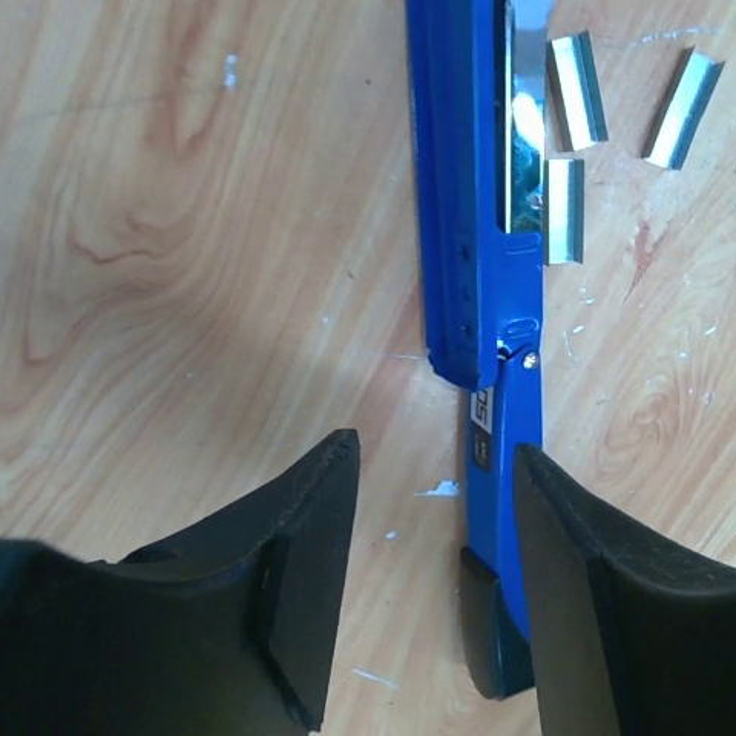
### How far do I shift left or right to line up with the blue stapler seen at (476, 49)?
Right 0.9 centimeters

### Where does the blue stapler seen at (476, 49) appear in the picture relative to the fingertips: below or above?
Above

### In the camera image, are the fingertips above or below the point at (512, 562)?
Above

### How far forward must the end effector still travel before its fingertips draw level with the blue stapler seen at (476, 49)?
Roughly 8.4 centimeters

